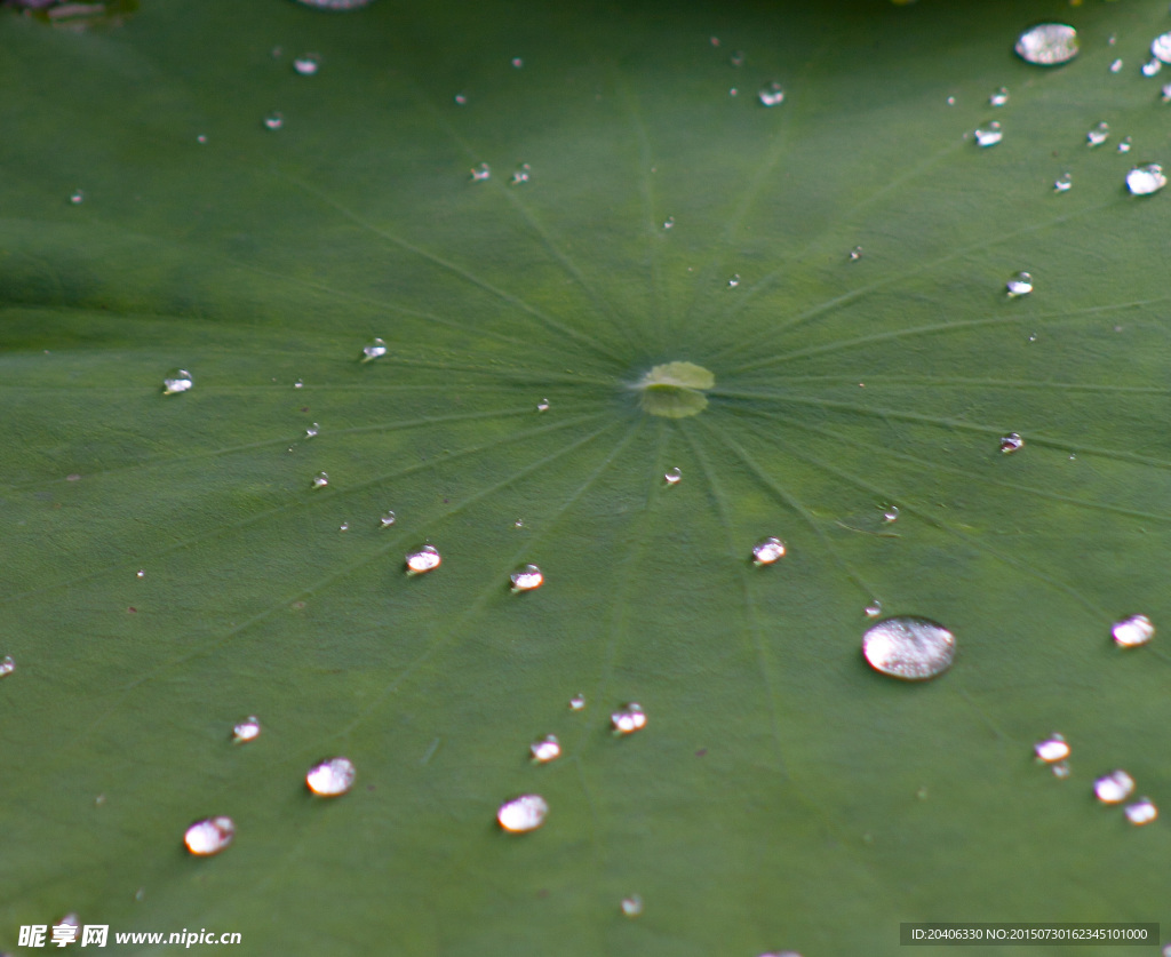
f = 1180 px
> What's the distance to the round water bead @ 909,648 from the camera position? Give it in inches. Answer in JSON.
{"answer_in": 6}
